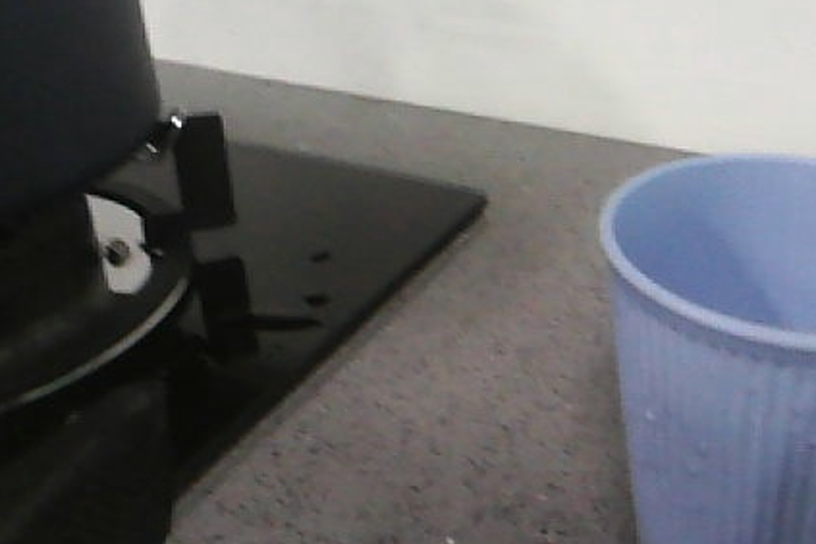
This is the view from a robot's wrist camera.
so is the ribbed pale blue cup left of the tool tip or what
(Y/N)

N

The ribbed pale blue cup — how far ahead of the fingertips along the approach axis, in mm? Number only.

111

